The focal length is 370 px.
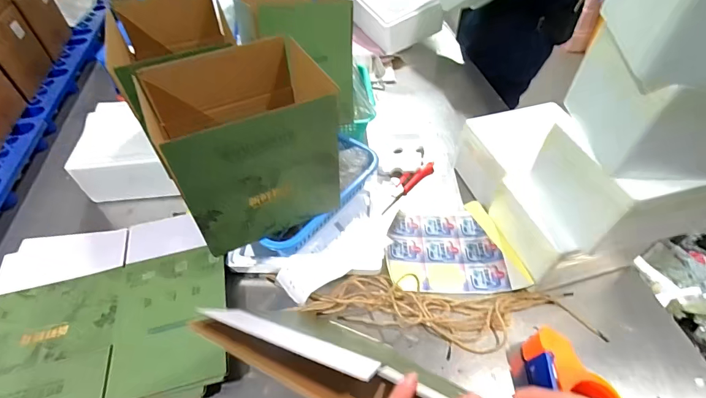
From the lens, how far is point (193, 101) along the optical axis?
60.5 cm

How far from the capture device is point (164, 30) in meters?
0.750

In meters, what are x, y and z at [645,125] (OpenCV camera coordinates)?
(0.333, -0.084, 0.428)

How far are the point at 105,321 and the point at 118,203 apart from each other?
0.994 feet

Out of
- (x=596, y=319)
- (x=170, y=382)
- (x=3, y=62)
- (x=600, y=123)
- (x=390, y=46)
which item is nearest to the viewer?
(x=600, y=123)

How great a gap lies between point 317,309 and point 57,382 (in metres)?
0.407

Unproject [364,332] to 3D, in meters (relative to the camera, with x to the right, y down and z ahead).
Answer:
(0.019, 0.230, 0.643)

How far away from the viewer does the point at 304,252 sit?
0.700 m

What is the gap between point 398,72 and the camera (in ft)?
3.787

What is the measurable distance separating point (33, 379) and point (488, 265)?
30.47 inches

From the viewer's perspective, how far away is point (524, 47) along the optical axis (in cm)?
119.9

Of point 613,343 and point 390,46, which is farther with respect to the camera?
point 390,46

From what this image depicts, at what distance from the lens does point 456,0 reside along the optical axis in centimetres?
107.0

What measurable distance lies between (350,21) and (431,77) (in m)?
0.808

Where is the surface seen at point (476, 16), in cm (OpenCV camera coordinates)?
(39.9, -59.0, 121.6)

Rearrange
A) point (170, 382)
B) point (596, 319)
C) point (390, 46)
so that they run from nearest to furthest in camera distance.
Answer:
1. point (170, 382)
2. point (596, 319)
3. point (390, 46)

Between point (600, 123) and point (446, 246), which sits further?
point (446, 246)

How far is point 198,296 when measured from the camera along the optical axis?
650 millimetres

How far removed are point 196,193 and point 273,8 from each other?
0.384 m

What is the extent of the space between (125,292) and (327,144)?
448 mm

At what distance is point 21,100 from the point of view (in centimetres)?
202.7

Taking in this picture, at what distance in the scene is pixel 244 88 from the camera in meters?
0.634

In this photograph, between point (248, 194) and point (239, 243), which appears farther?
point (239, 243)
